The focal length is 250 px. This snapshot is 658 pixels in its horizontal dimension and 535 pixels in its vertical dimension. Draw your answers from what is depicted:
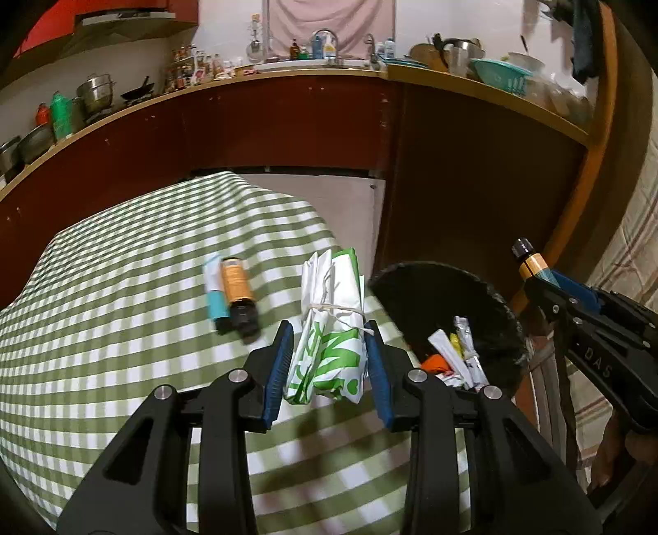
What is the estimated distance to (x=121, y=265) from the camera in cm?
23.9

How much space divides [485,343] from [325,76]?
1.617 meters

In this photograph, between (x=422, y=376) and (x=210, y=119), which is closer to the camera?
(x=422, y=376)

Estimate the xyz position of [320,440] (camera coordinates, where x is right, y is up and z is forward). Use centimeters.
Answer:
(-0.5, -10.5, 12.7)

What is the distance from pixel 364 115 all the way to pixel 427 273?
1463 mm

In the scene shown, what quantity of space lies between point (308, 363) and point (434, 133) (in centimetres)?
56.7

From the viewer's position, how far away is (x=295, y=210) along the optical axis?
1.012 ft

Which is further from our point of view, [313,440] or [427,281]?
[427,281]

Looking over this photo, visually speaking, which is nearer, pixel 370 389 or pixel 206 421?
pixel 206 421

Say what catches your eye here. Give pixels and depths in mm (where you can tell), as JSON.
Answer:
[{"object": "checked tablecloth", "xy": [103, 309]}, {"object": "teal tube", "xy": [214, 296], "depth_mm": 194}, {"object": "orange bottle", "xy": [236, 285], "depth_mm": 191}, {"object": "bin", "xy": [415, 288], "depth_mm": 339}]

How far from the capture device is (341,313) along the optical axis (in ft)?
0.371

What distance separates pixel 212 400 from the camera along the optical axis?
0.063 meters

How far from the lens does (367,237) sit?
1264 mm

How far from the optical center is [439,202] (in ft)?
1.966

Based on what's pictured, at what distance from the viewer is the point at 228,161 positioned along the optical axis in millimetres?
1745

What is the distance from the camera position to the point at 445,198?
587 millimetres

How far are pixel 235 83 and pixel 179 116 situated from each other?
0.522 meters

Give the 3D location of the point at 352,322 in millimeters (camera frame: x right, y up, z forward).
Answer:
(10, -25, 110)
